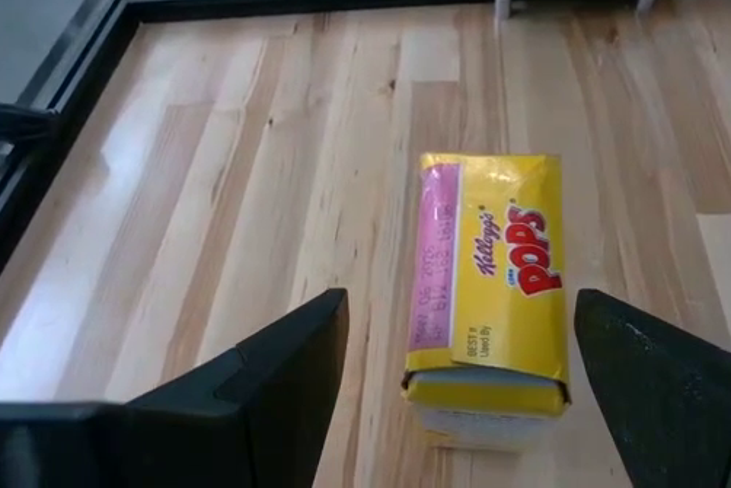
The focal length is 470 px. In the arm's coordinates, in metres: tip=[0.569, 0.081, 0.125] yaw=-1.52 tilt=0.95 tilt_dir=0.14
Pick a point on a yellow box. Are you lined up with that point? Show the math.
Yellow box: pixel (485, 379)
Where the gripper would land if lowered vertically: (469, 313)
Error right in the picture ≈ 0.002 m
Error up in the picture ≈ -0.013 m
Picture right, in the arm's axes = (cos(yaw), sin(yaw)) = (cos(-1.52), sin(-1.52)) = (0.051, -0.999)
Picture up, in the arm's axes = (-sin(yaw), cos(yaw)) = (0.999, 0.051)
Move = error right × picture right + error up × picture up = 0.002 × (0.051, -0.999) + (-0.013) × (0.999, 0.051) = (-0.013, -0.003) m
New position = tip + move = (0.569, 0.081) + (-0.013, -0.003) = (0.556, 0.078) m
Length of the move = √((-0.013)² + (-0.003)²) = 0.013 m
Lined up (within 0.02 m)? 0.013 < 0.02, so yes
